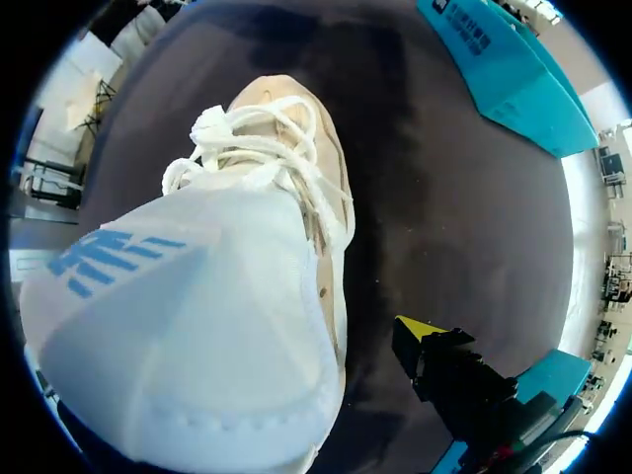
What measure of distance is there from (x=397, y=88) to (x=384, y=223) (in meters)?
0.16

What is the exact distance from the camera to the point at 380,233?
0.18 m

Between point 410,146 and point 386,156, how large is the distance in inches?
1.20

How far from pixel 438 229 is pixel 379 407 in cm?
20.2

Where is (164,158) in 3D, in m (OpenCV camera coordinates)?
(-0.184, -0.094, 0.163)

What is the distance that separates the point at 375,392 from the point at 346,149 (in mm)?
244

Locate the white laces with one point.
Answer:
(258, 148)

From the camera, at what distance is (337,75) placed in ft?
0.58

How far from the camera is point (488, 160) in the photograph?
7.35 inches

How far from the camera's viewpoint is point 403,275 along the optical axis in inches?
6.97

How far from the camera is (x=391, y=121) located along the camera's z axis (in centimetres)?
17.9

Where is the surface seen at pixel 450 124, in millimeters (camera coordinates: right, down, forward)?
(141, -138, 184)

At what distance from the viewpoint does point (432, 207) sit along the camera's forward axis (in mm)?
180

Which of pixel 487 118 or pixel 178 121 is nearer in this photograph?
pixel 178 121

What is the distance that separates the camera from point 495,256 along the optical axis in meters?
0.18

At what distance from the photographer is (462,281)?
18.1 centimetres
